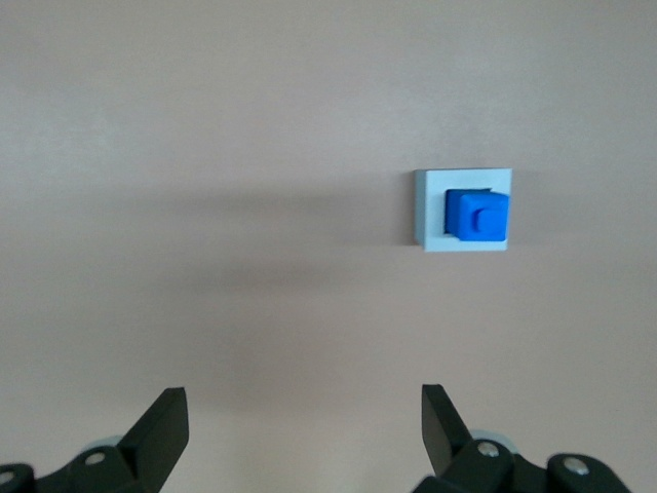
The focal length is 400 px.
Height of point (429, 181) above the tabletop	8 centimetres
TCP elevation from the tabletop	38 centimetres
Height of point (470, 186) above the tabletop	8 centimetres
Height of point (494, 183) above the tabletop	8 centimetres
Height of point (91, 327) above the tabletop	0 centimetres
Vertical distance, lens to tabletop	52 centimetres
